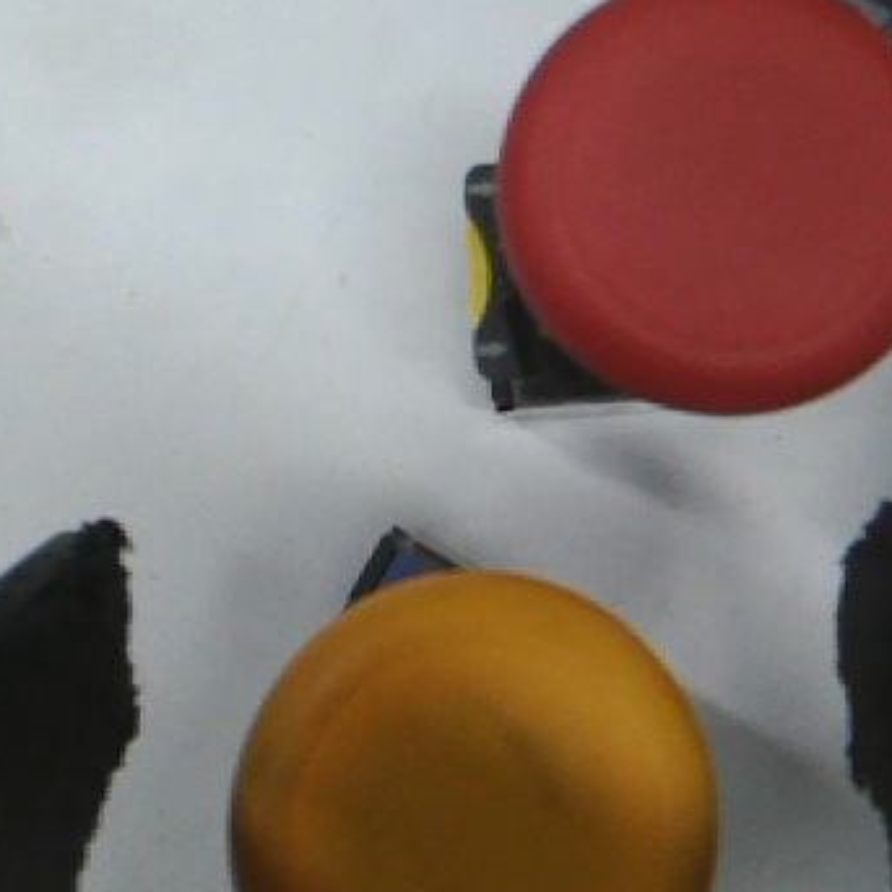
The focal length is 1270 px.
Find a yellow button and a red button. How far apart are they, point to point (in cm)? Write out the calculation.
Yellow button: pixel (477, 789), depth ≈ 9.8 cm
Red button: pixel (726, 196), depth ≈ 10.4 cm
Gap in the image plane ≈ 5.0 cm
Depth gap = 10.4 - 9.8 = 0.6 cm
Straight-line distance = √(gap in the image plane² + depth gap²) = √(5.0² + 0.6²) = 5.0 cm
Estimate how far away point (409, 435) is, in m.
0.17
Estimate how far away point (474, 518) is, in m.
0.17
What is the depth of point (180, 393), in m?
0.17
